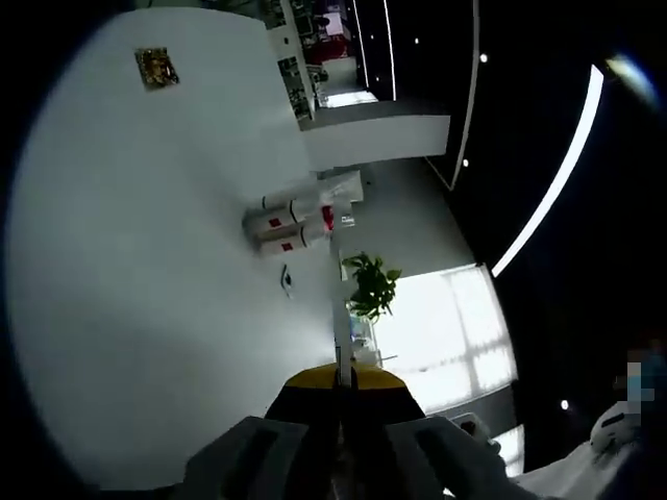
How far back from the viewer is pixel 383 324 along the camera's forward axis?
245.4cm

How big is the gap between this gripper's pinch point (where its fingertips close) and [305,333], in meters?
0.401

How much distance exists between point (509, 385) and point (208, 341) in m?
3.046

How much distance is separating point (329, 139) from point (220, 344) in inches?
107.31

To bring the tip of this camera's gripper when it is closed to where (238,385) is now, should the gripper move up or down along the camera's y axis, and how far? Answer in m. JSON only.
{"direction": "down", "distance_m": 0.084}

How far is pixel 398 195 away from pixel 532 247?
205.2 cm

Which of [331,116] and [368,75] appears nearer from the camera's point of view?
[331,116]

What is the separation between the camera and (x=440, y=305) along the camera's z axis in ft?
8.007

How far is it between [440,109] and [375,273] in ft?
8.411

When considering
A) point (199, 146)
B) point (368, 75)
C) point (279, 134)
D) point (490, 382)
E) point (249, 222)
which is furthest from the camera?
point (368, 75)

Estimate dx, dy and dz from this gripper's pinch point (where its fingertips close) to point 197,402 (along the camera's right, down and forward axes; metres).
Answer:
(-0.121, 0.068, 0.004)

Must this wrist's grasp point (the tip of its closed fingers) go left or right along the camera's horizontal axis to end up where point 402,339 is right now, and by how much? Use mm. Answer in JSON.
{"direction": "right", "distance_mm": 674}

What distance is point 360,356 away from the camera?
99.4 centimetres

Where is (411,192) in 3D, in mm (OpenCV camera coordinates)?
(1042, -1100, 3165)

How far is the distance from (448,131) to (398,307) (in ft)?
8.013

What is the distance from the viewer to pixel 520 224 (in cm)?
195.5

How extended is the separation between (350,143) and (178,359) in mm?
2829

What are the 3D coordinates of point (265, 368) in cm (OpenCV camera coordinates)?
(-10.9, 14.5, 26.8)

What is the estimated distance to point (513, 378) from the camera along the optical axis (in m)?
1.827

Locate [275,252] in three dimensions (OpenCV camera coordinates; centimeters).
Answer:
(-10.8, -1.7, 33.9)

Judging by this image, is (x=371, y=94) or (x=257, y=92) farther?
(x=371, y=94)

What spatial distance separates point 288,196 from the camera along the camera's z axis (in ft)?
0.992

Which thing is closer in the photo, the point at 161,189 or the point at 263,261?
the point at 161,189

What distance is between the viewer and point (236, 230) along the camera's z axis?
26.8 centimetres

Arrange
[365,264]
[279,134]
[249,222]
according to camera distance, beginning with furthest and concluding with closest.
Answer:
[365,264]
[279,134]
[249,222]

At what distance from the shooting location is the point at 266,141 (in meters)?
0.426

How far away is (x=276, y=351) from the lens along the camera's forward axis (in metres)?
0.321
